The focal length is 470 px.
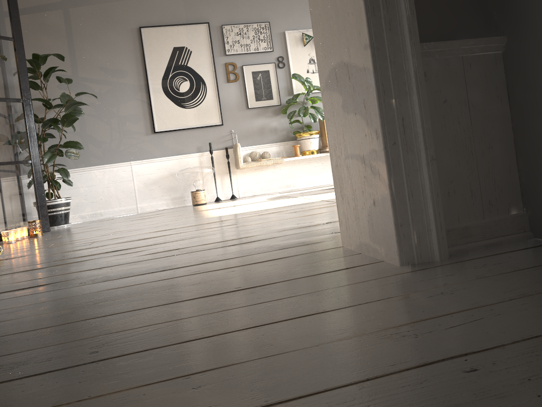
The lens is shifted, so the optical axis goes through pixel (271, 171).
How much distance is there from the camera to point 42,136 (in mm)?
4894

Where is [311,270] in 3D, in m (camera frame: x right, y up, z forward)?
(0.12, -0.29, 1.36)

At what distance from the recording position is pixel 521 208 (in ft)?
4.55

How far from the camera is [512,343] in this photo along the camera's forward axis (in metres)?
0.71

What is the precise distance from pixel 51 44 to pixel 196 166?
2.09 metres

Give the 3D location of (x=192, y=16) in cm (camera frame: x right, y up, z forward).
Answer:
(-93, 184, 556)

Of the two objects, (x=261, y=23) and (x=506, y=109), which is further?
(x=261, y=23)

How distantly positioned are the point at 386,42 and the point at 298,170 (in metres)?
4.56

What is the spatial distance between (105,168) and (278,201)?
7.41 feet

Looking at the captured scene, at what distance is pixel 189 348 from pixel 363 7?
0.95 meters

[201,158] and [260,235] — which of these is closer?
[260,235]

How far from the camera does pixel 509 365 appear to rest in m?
0.64

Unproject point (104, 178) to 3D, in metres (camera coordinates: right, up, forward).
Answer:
(-1.88, -0.08, 5.30)

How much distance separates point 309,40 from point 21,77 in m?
3.25

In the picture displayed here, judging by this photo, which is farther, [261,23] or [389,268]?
[261,23]

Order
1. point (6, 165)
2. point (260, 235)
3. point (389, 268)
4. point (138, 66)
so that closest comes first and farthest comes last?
point (389, 268) → point (260, 235) → point (6, 165) → point (138, 66)

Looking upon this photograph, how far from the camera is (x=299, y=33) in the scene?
229 inches

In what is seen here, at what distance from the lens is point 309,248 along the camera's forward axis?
1.70 meters

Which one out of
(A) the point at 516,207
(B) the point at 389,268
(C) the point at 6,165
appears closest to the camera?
(B) the point at 389,268

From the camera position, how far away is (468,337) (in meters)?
0.74

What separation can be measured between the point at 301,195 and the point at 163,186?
1.83 metres

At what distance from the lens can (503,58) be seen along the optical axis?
1.38 metres

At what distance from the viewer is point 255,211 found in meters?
3.54
